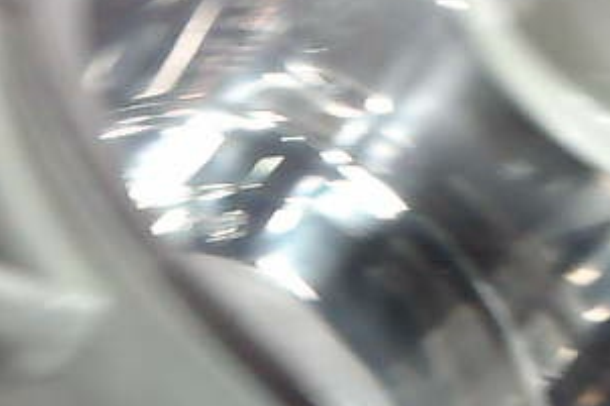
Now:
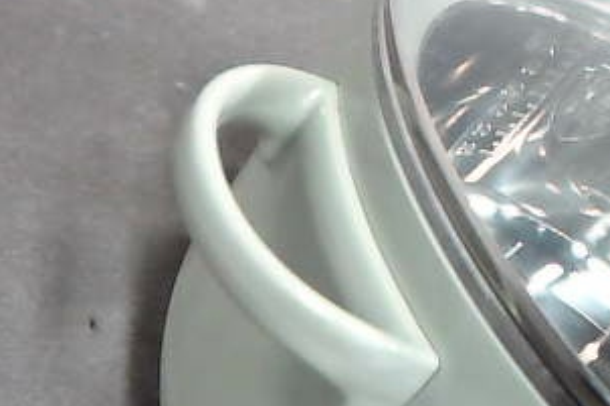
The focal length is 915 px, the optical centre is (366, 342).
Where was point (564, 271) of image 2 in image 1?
[323, 181]
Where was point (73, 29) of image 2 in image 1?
out of view
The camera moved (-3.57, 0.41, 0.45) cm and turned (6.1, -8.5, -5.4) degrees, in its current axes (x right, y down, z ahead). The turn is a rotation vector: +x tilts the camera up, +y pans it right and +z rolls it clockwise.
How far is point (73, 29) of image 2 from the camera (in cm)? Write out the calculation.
Match in image 1: out of view, so can't triangulate
Estimated depth ~ 35.8 cm
